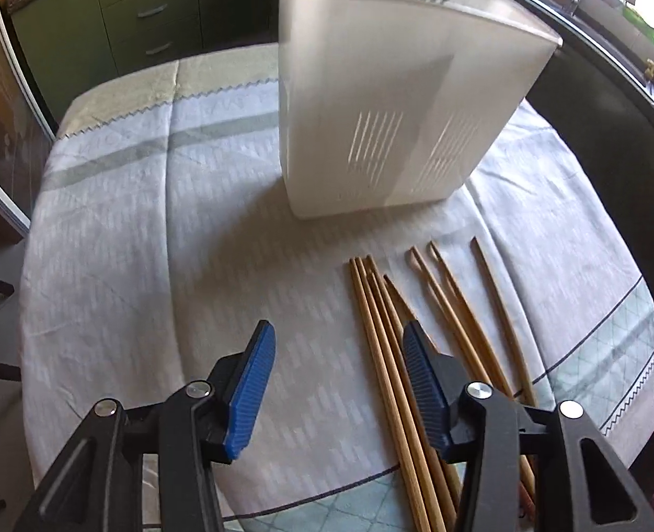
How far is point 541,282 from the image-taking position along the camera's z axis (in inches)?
8.84

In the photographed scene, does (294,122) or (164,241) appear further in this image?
(164,241)

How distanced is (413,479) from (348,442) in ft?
0.153

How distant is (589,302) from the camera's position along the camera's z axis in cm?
22.4

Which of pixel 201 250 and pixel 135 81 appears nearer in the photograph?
pixel 201 250

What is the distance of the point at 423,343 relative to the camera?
10.2cm

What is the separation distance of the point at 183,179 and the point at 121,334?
12.6 centimetres

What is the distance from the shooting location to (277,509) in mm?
144

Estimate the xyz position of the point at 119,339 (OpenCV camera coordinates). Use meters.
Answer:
(-0.134, 0.049, 0.174)

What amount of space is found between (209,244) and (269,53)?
0.257m

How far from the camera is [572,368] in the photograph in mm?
196

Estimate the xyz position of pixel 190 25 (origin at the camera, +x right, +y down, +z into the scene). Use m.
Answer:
(-0.695, -1.169, 1.154)

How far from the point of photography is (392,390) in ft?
0.586

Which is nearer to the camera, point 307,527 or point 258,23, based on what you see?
point 307,527

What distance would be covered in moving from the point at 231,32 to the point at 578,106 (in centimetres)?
164.3

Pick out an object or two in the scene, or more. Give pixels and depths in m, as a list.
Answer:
- loose wooden chopsticks [392,351]: 0.190 m
- white utensil holder [392,89]: 0.127 m
- cloth-covered table [133,220]: 0.209 m

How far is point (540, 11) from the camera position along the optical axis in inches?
18.58

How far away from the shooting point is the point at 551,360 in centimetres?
19.7
